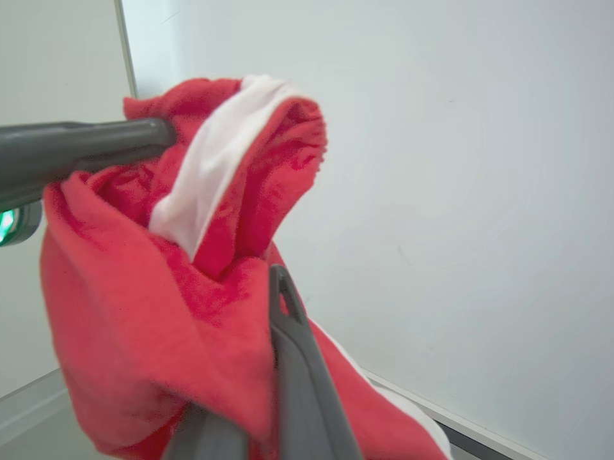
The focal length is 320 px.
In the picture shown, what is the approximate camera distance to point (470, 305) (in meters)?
0.517

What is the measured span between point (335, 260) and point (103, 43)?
1.955 ft

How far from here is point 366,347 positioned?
26.66 inches

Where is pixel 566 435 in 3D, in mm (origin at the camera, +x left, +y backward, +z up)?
(-398, -476, -314)

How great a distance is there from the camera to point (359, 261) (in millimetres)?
624

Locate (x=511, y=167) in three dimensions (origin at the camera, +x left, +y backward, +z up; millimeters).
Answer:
(-263, -436, 79)

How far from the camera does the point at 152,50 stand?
0.782 metres

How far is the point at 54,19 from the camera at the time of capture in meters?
0.474

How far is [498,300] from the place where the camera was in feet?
1.605

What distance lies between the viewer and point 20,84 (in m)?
0.449

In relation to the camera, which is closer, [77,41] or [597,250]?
[597,250]

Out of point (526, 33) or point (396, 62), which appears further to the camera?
point (396, 62)

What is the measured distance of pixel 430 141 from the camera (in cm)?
48.8

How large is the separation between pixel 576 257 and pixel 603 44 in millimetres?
240

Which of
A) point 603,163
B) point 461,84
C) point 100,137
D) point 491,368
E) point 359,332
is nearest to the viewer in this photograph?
point 100,137

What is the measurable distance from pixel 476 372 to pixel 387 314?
172mm

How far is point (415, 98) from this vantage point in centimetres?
48.5

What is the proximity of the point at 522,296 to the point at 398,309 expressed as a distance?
19.8cm

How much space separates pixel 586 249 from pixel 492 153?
0.164 metres

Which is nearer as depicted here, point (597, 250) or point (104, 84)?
point (597, 250)

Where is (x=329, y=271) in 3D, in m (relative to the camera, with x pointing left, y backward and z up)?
(-0.047, -0.679, -0.091)

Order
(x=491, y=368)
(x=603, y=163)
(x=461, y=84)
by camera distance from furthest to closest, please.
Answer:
(x=491, y=368) > (x=461, y=84) > (x=603, y=163)

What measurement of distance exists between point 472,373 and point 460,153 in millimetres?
369
